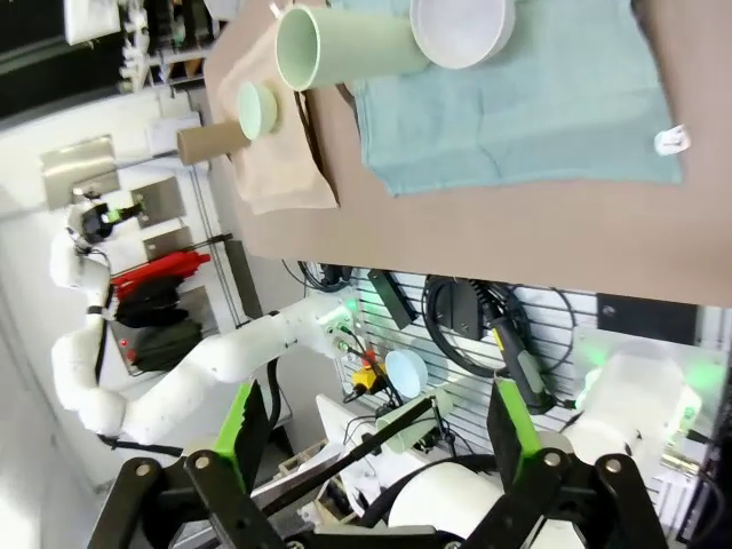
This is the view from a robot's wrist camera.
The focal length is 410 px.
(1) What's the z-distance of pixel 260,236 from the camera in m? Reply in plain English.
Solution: I'd say 1.04 metres.
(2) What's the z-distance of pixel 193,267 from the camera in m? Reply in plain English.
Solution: I'd say 3.87 metres.
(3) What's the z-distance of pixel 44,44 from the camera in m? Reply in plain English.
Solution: I'd say 2.69 metres.
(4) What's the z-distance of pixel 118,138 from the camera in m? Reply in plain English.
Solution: I'd say 3.38 metres.
